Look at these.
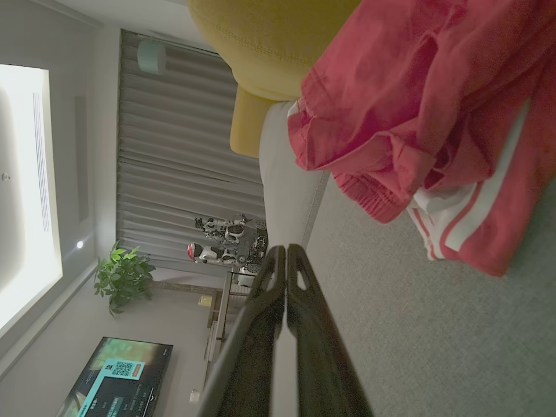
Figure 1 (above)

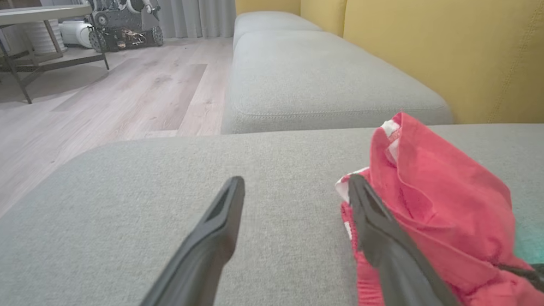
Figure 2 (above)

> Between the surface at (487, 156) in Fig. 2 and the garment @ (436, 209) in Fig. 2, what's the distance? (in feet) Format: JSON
{"estimate_ft": 0.7}
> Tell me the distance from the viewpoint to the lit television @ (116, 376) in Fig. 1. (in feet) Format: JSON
{"estimate_ft": 8.2}
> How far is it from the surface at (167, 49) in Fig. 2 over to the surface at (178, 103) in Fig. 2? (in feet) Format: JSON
{"estimate_ft": 5.1}
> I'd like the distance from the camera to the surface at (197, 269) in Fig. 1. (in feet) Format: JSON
{"estimate_ft": 14.3}
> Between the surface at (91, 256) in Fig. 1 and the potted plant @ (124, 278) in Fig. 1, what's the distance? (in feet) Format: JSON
{"estimate_ft": 3.4}
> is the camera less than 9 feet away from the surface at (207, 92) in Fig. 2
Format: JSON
{"estimate": true}
